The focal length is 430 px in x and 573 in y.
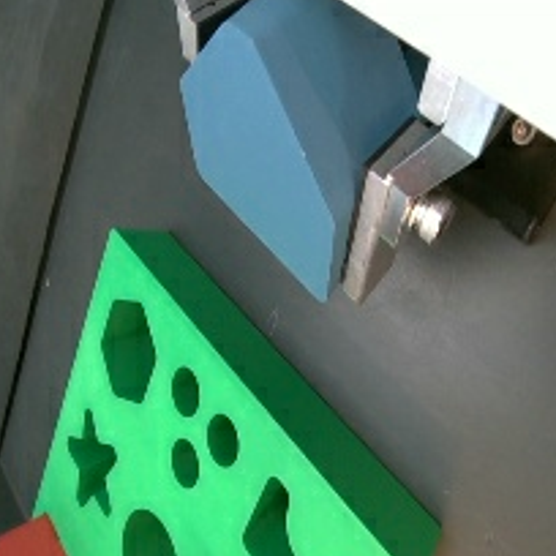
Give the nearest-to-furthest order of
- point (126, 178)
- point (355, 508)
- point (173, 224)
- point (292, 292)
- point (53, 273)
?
point (355, 508) < point (292, 292) < point (173, 224) < point (126, 178) < point (53, 273)

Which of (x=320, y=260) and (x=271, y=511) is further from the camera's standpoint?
(x=271, y=511)

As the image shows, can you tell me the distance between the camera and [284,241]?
14.4cm

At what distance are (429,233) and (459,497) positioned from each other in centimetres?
14.8

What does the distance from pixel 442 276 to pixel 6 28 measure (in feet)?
1.15

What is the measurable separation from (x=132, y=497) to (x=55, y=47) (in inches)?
10.69

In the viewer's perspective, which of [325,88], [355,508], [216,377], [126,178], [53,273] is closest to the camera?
[325,88]

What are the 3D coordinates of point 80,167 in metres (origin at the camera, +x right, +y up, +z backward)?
(-0.175, 0.074, -0.370)

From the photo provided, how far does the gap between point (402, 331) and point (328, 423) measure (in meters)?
0.06

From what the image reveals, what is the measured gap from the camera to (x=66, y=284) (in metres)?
0.39

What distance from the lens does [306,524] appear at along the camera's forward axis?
0.672 feet

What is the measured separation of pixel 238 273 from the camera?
0.930 feet

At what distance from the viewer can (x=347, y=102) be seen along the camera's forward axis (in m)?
0.12

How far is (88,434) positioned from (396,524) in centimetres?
21.6

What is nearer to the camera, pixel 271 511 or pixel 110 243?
pixel 271 511

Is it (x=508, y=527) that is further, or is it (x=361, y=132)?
(x=508, y=527)

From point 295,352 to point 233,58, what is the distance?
0.16m

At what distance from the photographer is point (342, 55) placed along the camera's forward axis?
0.412ft

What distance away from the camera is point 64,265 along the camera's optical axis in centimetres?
38.6

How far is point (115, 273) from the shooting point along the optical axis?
10.74 inches

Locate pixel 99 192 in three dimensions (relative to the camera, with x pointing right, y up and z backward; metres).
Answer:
(-0.152, 0.055, -0.357)

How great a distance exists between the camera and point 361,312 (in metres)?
0.24

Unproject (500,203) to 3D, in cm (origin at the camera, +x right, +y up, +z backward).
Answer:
(7.8, 2.0, -15.2)
